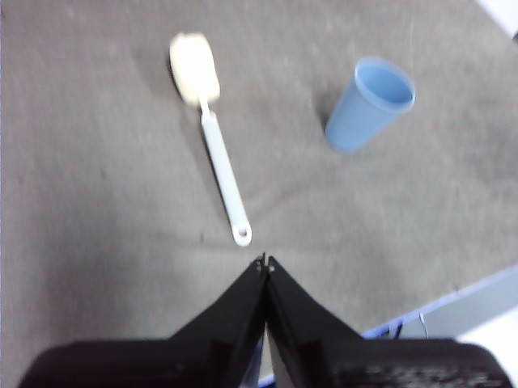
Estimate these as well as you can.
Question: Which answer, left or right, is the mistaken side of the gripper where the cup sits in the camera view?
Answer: Left

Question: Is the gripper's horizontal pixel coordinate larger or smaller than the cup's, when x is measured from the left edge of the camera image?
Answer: Smaller

